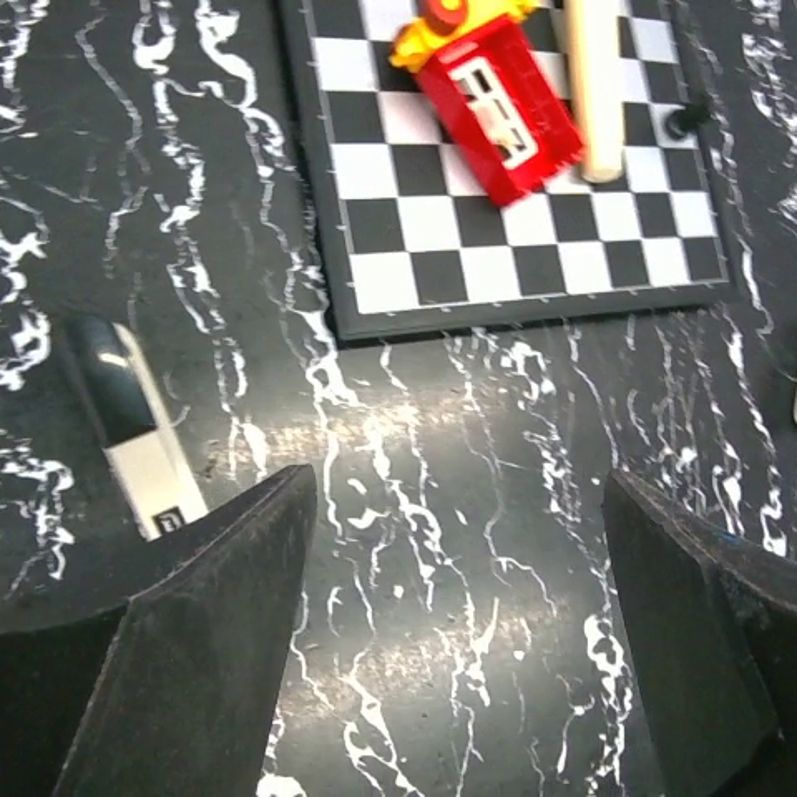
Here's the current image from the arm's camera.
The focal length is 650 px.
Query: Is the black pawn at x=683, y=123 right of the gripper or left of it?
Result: Right.
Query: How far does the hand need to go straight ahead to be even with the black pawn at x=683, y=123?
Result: Approximately 391 millimetres.
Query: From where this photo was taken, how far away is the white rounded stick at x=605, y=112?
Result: Approximately 439 millimetres.
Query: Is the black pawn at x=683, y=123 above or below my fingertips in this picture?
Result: Above.
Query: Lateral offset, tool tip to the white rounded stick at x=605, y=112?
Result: Right: 95 millimetres.
